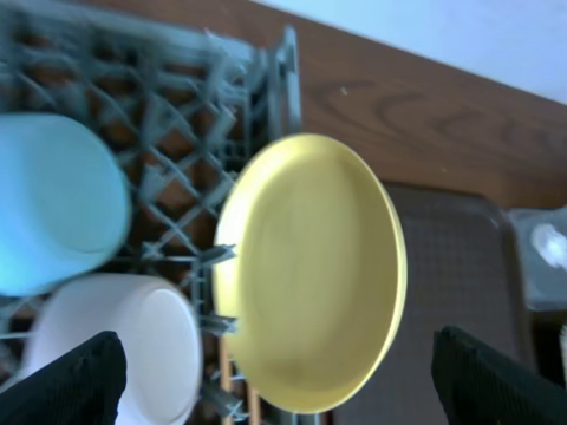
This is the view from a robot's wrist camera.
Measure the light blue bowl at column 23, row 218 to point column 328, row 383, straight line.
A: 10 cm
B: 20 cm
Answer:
B
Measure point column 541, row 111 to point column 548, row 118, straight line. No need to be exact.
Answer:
2 cm
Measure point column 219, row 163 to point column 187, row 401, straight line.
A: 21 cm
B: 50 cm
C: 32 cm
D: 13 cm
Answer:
A
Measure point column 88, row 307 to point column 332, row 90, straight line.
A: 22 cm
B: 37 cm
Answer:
B
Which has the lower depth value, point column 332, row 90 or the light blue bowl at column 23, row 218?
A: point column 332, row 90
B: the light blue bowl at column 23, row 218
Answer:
B
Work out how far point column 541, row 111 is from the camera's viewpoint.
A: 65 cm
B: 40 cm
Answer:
A
